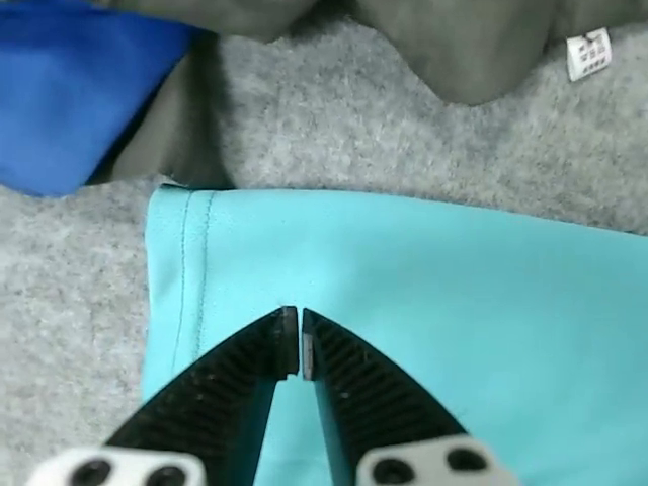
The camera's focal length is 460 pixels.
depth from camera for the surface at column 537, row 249 Its depth is about 0.159 meters.
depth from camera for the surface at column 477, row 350 Its depth is about 0.165 meters.
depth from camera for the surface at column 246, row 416 Its depth is about 0.090 meters.
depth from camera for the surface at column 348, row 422 Its depth is about 0.088 meters.
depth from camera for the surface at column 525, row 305 Its depth is about 0.165 meters.
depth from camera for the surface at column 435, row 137 Its depth is about 0.155 meters.
